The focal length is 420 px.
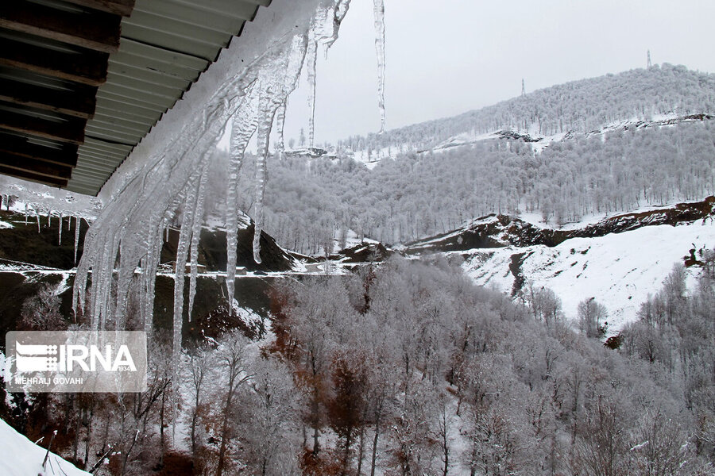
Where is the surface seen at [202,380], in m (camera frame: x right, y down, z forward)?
(-10.54, 9.73, 28.44)

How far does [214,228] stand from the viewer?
55.2 metres

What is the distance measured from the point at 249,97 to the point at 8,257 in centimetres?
3650

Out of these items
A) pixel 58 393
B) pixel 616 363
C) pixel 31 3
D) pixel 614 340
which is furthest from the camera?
pixel 614 340

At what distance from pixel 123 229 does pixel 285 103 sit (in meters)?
3.05

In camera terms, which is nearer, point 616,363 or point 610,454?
point 610,454

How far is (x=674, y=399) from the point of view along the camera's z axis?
143ft

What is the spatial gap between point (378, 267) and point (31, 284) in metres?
44.1

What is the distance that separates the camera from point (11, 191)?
20.6 feet

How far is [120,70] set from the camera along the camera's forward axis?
3.09 m

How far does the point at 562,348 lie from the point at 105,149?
5180cm

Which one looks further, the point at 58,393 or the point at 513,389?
the point at 513,389

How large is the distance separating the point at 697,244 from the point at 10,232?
9850cm

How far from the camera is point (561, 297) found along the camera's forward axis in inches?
3098

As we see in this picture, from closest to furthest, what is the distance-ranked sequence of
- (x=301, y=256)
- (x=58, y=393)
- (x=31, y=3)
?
(x=31, y=3), (x=58, y=393), (x=301, y=256)

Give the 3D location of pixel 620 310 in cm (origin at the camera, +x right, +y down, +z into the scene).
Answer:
(4352, 1201, 6888)

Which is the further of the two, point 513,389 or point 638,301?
point 638,301

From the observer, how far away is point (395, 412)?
29203 mm

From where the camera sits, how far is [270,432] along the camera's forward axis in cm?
2284

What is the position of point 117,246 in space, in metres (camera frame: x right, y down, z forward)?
(-2.97, 0.10, 5.16)

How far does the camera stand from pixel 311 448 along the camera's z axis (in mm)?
28719

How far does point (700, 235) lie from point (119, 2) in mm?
99873

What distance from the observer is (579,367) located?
39.9 meters
